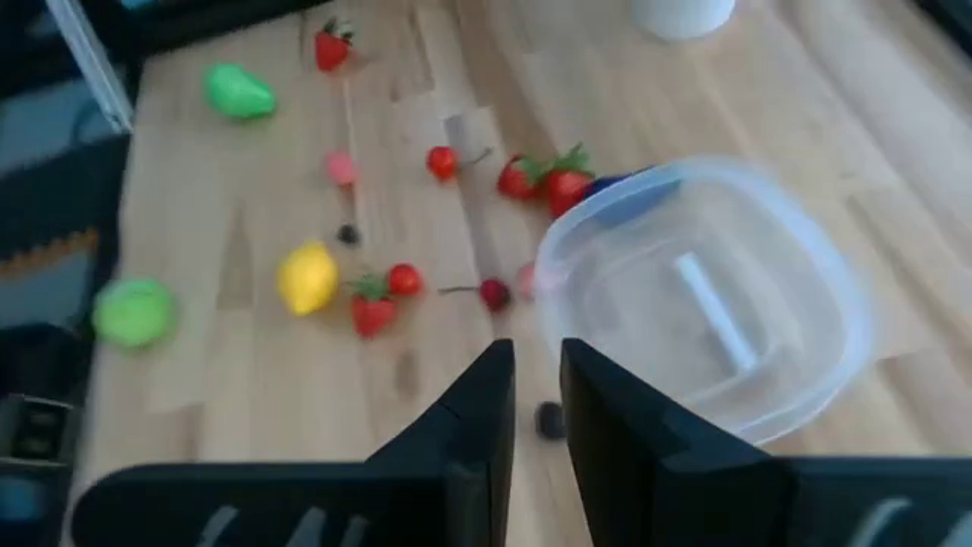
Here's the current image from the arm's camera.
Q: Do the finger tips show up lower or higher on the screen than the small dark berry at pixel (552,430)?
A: higher
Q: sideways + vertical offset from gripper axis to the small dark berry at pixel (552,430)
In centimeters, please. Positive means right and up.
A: 2.3, -13.9
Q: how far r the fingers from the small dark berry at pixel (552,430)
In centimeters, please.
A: 20.8
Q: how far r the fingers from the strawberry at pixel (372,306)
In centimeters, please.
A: 25.6
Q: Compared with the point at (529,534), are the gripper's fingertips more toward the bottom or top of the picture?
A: top
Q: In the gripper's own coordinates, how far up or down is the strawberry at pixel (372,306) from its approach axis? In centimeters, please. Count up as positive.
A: -8.6
